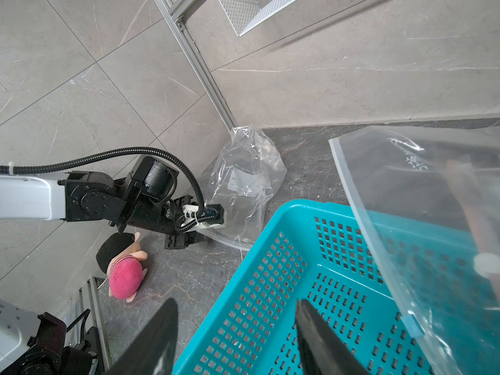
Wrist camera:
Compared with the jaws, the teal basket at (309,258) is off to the right.
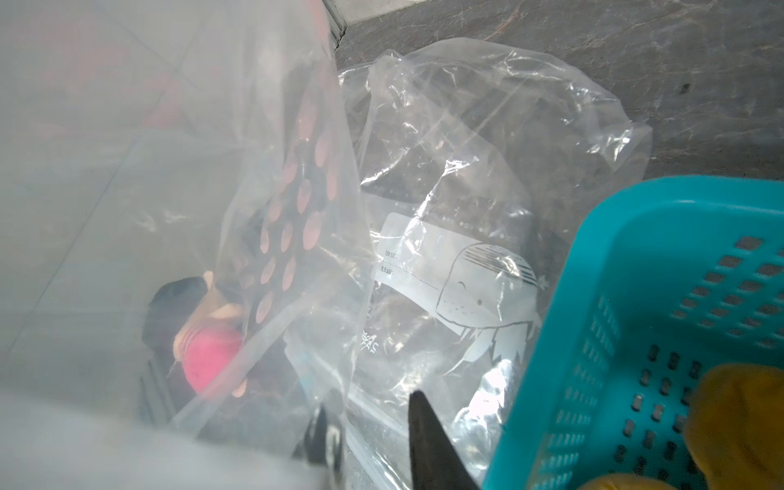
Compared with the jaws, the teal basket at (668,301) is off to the right.
